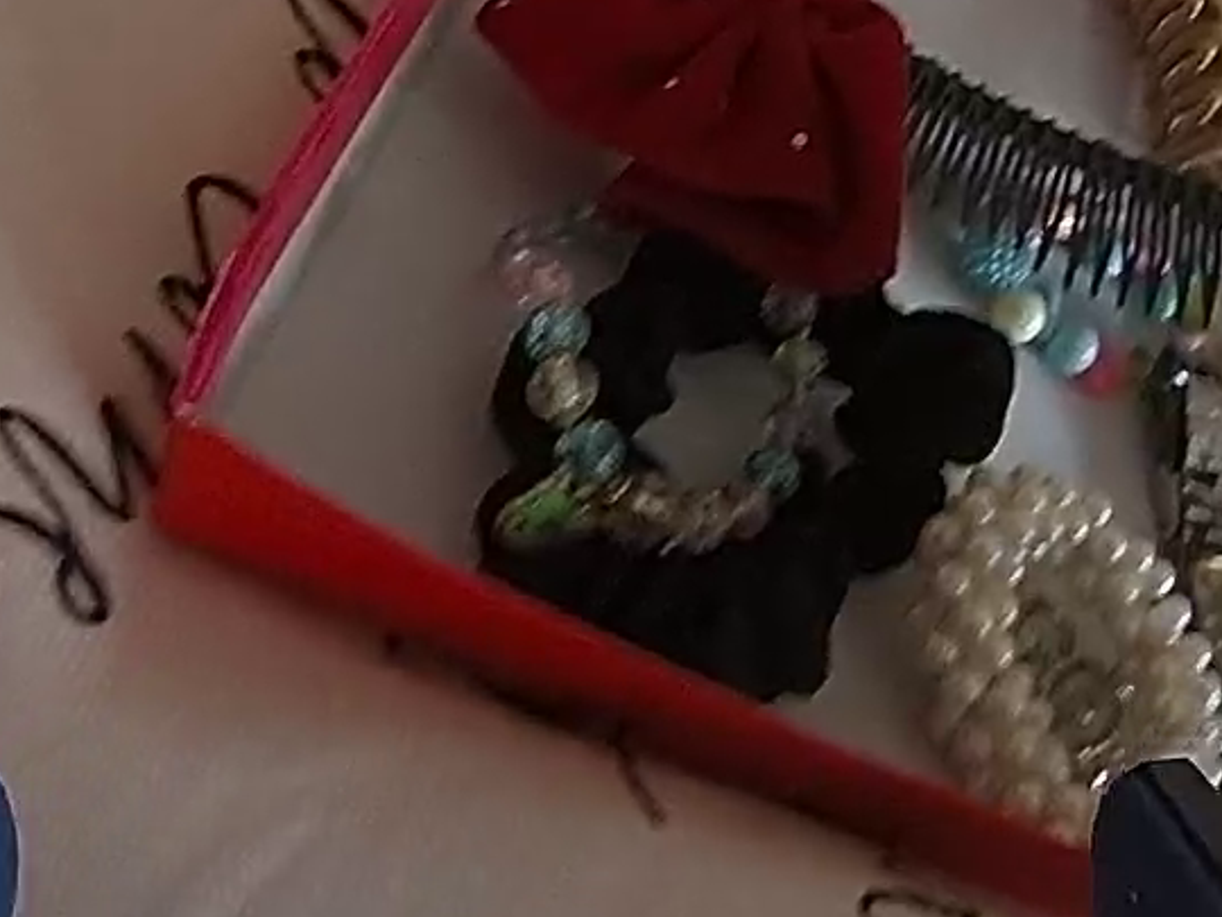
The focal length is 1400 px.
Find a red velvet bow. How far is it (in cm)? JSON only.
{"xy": [734, 48], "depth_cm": 21.2}
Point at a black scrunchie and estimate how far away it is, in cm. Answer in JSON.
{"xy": [709, 478], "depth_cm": 19.0}
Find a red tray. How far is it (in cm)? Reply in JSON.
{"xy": [390, 558], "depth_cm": 15.3}
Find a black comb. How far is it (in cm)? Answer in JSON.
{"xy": [1186, 232], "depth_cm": 24.4}
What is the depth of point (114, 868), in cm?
13.3
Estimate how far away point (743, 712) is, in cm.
15.6
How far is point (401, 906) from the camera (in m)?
0.137
